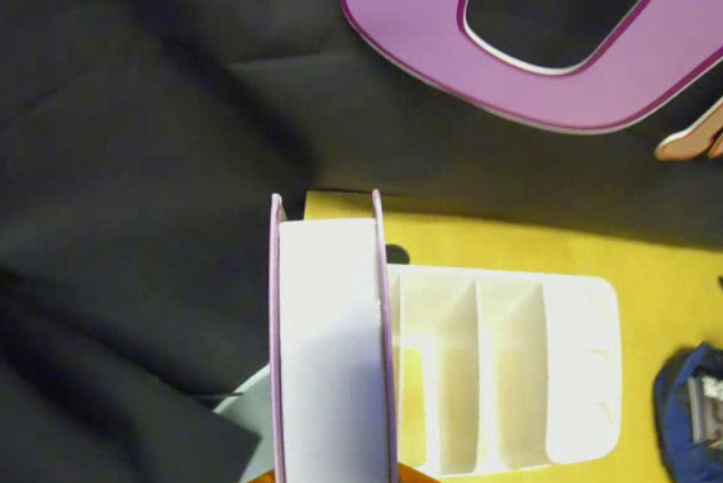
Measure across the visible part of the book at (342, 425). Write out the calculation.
Real size ~ 3.5 cm
Edge pixels: (272, 428), (395, 423)
Apparent size = sqrt((395 - 272)**2 + (428 - 423)**2) = 123 px
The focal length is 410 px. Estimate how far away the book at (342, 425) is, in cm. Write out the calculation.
Distance from the camera = focal length * real size / apparent size = 410 * 3.5 / 123 = 11.7 cm
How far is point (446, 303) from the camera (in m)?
0.465
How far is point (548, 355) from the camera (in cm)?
39.5
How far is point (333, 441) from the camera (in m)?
0.110
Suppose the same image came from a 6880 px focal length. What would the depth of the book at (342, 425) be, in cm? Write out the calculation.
Distance from the camera = focal length * real size / apparent size = 6880 * 3.5 / 123 = 195.8 cm
